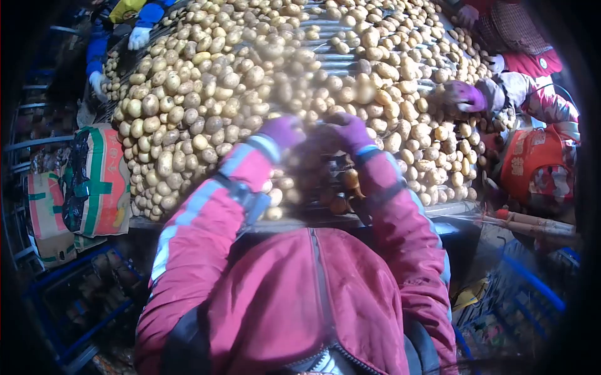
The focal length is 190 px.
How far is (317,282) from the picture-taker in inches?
7.54

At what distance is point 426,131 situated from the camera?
0.451 metres

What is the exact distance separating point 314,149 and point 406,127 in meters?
0.273

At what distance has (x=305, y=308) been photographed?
15.6cm

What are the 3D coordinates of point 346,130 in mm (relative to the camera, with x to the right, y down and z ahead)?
(108, -127, 386)

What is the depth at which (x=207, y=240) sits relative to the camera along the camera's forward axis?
27.7 centimetres

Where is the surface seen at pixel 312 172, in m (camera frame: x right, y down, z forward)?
(0.044, -0.045, 0.505)

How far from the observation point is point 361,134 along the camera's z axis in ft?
1.288

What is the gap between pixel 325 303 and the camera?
16.0cm

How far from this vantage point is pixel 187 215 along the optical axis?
0.897ft

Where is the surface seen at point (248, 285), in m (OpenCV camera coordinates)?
(-0.055, 0.111, 0.199)

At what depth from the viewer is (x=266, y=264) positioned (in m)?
0.233

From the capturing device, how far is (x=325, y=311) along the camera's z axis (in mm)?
150

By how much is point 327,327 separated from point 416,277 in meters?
0.173
